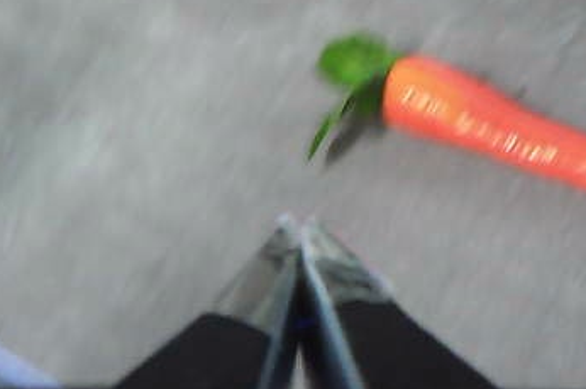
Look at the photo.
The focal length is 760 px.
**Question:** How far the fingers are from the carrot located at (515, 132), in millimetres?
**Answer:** 270mm

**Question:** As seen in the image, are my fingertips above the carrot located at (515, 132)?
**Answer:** no

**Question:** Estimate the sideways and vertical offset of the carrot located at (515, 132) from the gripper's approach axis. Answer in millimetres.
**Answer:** right 108mm; down 83mm

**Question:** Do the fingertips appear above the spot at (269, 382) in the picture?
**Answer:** yes

